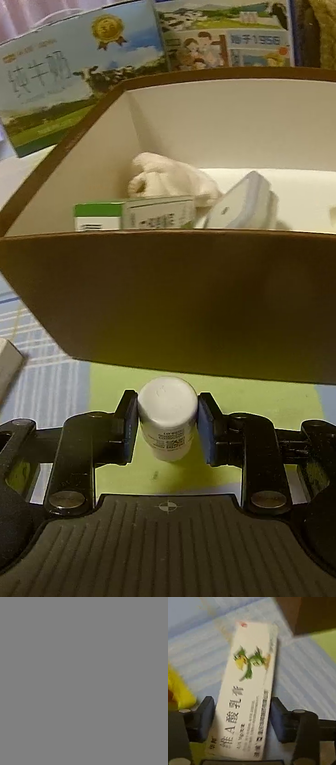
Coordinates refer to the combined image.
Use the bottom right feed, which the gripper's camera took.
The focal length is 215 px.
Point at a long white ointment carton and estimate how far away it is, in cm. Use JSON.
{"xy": [250, 680], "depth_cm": 15.5}
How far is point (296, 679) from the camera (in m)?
0.19
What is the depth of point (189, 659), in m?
0.21
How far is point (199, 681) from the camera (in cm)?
19.4
